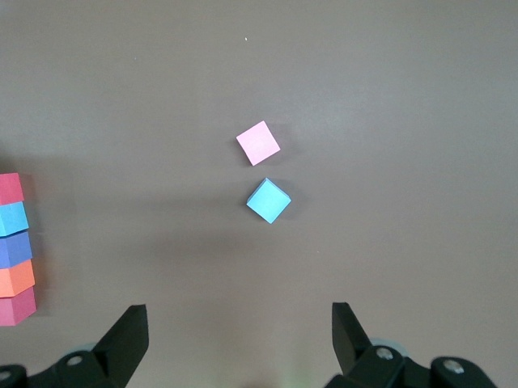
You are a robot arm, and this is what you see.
To bring the red block located at [11, 194] to the blue block located at [269, 200], is the motion to the right or to the left in the image?
=> Right
Would a person carrying the red block located at [11, 194] over to the pink block located at [257, 143] have to move it toward the right or the left side of the photo?
=> Right
Is the blue block located at [269, 200] narrow enough for a parallel gripper with a 5cm stroke?
=> No
The pink block located at [257, 143] wider than 3.6cm?
=> Yes
